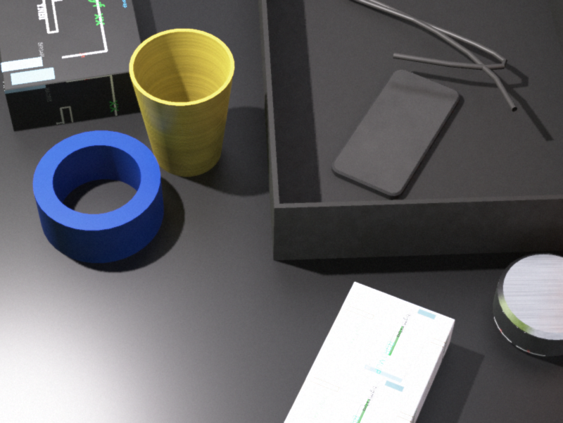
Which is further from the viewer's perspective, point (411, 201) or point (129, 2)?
point (129, 2)

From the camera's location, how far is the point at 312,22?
1.272 metres

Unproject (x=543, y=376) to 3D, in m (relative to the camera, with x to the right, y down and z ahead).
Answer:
(0.214, 0.134, 1.036)

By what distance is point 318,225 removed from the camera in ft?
3.488

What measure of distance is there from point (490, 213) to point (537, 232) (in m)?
0.053

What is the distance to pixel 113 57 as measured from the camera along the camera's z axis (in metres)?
1.164

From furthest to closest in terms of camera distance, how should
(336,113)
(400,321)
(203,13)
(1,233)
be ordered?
1. (203,13)
2. (336,113)
3. (1,233)
4. (400,321)

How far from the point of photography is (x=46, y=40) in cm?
117.6

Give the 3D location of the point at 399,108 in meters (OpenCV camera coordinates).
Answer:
(0.111, -0.096, 1.193)

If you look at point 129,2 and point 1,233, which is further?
point 129,2

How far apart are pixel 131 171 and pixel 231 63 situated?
0.134 m

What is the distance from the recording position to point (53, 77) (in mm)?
1148

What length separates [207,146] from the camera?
1.124 metres

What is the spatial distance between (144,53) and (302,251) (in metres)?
0.220

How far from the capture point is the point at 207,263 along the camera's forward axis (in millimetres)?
1098

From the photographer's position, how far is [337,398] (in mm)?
980

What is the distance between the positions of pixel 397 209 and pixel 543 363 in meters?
0.174
